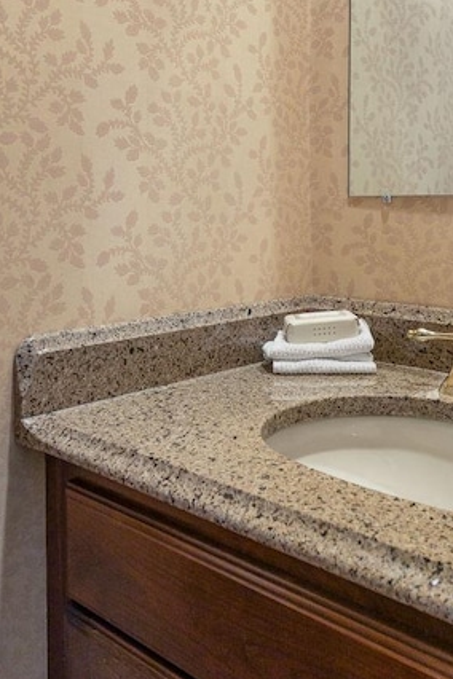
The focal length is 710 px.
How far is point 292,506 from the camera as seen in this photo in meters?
0.60

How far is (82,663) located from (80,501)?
7.6 inches

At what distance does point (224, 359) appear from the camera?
43.5 inches

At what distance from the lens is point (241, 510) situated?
63cm

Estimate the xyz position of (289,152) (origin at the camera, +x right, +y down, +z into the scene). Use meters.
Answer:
(0.11, -0.32, 1.19)

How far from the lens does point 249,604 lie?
656 millimetres

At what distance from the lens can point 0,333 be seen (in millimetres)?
876

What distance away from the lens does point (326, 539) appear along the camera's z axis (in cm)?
57

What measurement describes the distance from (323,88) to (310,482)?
0.79 m

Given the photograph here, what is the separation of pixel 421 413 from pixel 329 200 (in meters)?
0.45

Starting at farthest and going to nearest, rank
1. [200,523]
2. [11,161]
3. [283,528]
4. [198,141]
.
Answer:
1. [198,141]
2. [11,161]
3. [200,523]
4. [283,528]

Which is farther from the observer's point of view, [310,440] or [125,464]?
[310,440]

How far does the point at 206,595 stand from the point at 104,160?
1.80 feet

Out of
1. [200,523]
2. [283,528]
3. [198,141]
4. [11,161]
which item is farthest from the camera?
[198,141]

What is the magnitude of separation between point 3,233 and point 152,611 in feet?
1.49

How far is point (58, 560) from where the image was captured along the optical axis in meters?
0.93

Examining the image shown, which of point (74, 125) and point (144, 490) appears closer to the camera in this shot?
point (144, 490)

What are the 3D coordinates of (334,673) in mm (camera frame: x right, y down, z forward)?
(88, 263, 588)

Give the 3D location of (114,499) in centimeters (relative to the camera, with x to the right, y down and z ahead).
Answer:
(-12, 17, 82)

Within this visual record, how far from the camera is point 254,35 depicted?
1.10 meters

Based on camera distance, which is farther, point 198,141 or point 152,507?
point 198,141

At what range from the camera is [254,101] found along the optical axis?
3.66 feet

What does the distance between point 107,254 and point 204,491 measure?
412mm
